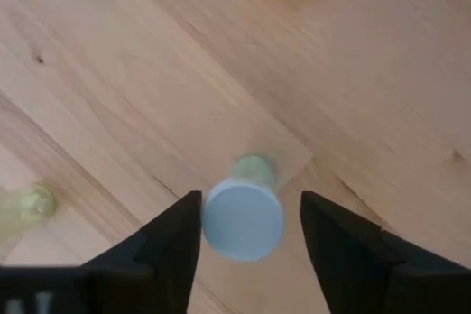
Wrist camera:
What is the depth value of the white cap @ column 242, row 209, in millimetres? Looks like 93 mm.
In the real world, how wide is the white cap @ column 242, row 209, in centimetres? About 2.5 cm, judging by the image.
